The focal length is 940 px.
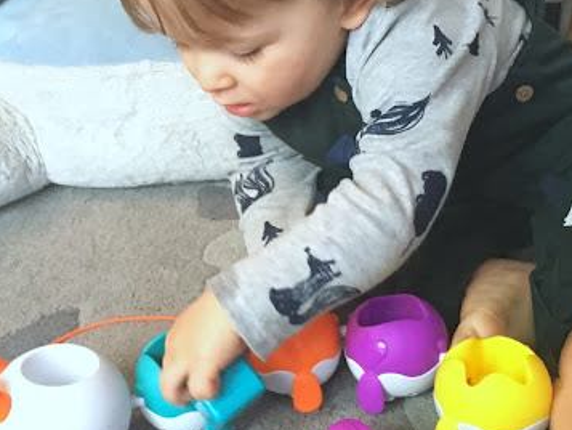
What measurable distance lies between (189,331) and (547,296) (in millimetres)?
258

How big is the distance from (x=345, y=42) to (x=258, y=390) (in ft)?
0.86

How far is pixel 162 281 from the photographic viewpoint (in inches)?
33.4

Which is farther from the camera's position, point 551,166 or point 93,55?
point 93,55

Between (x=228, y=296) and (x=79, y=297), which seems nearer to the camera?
(x=228, y=296)

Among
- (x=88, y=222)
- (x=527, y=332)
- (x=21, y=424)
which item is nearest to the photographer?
(x=21, y=424)

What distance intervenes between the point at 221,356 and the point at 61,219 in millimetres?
448

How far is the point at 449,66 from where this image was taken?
667 mm

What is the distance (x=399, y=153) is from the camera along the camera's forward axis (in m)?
0.64

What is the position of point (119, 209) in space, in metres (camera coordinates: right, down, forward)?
(-0.18, -0.01, 1.00)

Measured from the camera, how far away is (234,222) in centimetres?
94

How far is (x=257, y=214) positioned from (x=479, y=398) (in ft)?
1.01

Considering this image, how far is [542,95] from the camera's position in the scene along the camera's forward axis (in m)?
0.77

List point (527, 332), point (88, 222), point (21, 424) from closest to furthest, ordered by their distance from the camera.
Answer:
point (21, 424) → point (527, 332) → point (88, 222)

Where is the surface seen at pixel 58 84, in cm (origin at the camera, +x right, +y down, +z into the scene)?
(-25, -15, 102)

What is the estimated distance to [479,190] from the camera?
81 cm

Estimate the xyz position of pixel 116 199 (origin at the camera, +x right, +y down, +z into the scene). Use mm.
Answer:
(-187, -17, 1026)

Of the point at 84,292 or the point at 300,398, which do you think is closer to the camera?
the point at 300,398

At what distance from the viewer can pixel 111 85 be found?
101 centimetres

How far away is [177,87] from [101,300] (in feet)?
0.91

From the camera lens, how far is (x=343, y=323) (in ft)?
2.48

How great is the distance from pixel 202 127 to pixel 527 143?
364 millimetres

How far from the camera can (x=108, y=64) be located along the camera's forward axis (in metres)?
1.01
